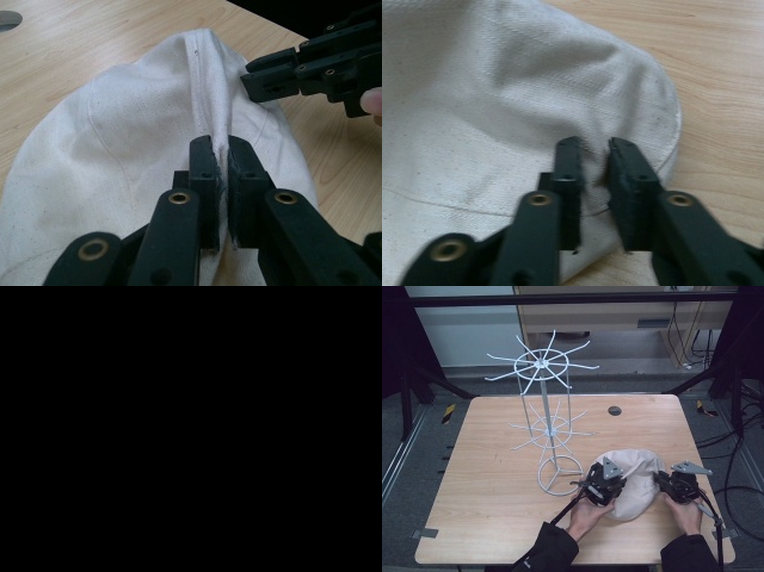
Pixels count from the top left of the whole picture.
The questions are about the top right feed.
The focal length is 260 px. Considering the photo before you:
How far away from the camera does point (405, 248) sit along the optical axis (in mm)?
98

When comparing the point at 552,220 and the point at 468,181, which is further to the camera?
the point at 468,181

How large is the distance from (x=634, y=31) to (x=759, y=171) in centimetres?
14.6

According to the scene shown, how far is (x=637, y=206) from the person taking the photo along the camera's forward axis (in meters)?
0.07

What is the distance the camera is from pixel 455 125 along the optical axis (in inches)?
4.81

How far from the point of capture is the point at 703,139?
0.495 feet

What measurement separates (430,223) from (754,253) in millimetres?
106

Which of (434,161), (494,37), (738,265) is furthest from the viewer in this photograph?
(434,161)

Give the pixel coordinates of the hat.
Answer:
(438, 89)

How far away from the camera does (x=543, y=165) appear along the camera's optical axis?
0.11 m

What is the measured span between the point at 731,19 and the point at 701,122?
0.12 meters

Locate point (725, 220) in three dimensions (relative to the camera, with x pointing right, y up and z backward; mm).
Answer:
(73, -37, -124)

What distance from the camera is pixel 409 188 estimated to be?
11.6cm

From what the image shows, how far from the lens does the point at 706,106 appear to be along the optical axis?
0.17 metres

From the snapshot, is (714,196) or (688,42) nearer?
(714,196)

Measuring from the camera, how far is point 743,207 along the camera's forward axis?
0.13 meters

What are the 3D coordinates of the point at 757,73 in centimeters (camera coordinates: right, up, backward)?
(12.9, 4.9, -18.1)

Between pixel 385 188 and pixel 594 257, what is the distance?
0.10 metres
